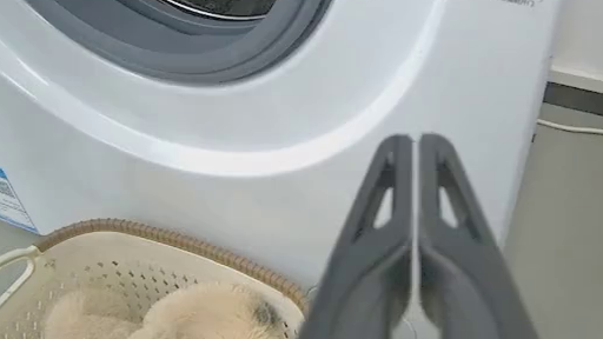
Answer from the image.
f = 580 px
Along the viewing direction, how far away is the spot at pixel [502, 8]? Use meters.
0.290
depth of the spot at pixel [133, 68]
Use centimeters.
50.4
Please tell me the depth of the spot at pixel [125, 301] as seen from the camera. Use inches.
25.6
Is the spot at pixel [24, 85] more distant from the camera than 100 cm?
no
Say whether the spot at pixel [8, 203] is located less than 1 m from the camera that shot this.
yes
